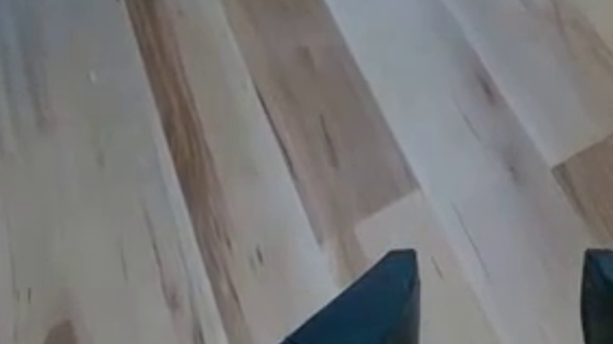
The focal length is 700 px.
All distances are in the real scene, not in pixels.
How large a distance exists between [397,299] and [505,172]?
0.571 feet

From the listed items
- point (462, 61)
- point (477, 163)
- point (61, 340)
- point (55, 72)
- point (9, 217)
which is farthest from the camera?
point (55, 72)

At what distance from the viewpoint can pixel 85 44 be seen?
366 millimetres

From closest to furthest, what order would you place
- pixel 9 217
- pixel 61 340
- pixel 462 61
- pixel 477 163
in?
pixel 477 163 < pixel 462 61 < pixel 61 340 < pixel 9 217

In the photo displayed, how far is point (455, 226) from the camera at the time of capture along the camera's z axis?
0.247 m

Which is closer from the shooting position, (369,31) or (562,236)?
(562,236)

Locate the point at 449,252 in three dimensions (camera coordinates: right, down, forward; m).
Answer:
(0.051, 0.028, 0.245)

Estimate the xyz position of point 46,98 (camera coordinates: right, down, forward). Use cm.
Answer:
(-11.9, -3.5, 36.0)

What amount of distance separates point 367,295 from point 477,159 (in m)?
0.178

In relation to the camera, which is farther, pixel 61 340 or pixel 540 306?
pixel 61 340

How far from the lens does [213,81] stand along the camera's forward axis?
0.323m

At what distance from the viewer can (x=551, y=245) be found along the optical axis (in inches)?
9.05

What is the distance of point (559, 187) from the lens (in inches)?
9.33

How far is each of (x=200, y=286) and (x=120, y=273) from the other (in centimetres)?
3.8

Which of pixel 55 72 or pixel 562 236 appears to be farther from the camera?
pixel 55 72

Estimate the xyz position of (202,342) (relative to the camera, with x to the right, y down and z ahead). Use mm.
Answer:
(-36, 62, 270)

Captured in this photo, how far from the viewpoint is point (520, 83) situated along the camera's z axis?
26.0 centimetres

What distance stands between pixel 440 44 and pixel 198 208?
118 mm

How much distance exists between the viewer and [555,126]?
0.811 feet

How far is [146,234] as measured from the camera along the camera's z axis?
30.1cm

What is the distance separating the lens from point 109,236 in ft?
1.012

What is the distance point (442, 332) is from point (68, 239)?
0.547 ft

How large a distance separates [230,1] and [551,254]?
0.636 ft
